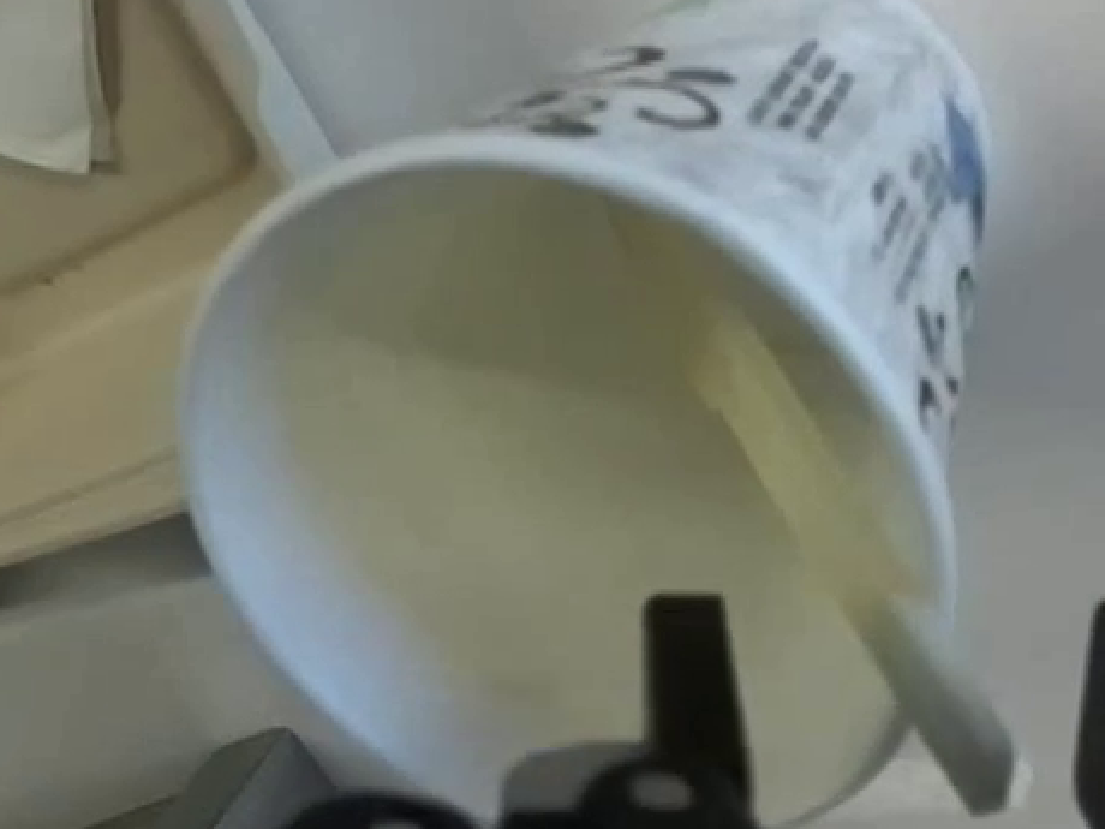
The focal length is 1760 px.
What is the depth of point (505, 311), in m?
0.215
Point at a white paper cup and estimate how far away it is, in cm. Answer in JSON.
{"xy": [810, 130], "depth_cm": 19.7}
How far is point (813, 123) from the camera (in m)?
0.200
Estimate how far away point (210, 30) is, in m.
0.249
